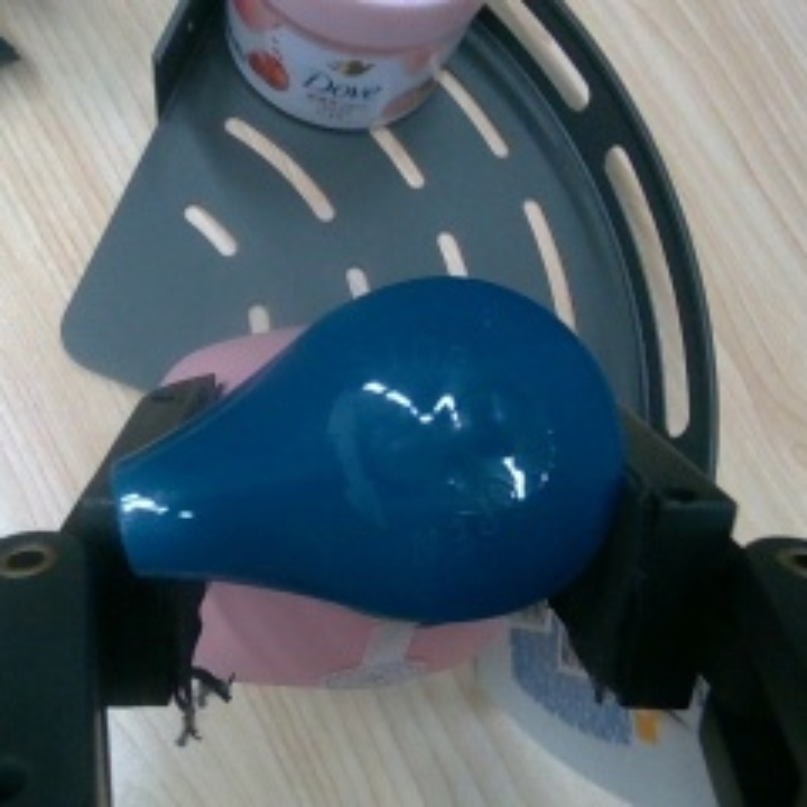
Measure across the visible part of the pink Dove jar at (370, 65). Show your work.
Physical size ~ 7.7 cm
Opposite edges: (237, 65), (442, 65)
Apparent size = 442 - 237 = 205 px
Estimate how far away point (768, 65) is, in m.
0.327
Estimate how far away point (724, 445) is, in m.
0.284
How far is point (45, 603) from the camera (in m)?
0.065
